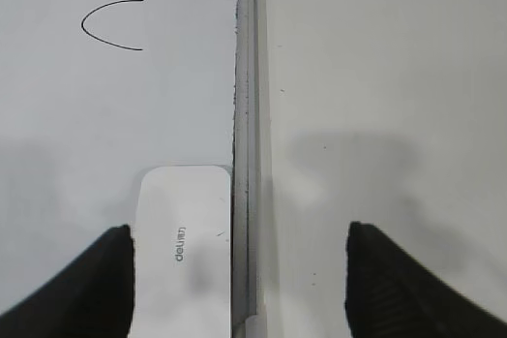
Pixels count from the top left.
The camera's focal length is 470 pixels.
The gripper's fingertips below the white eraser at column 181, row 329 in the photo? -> No.
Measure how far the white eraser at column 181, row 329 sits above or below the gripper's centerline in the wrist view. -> Just 0.130 meters down.
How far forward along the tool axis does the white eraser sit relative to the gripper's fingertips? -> 0.109 meters from the fingertips.
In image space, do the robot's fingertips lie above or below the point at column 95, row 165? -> The robot's fingertips appear below the point at column 95, row 165 in the image.
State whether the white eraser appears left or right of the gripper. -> The white eraser? left.
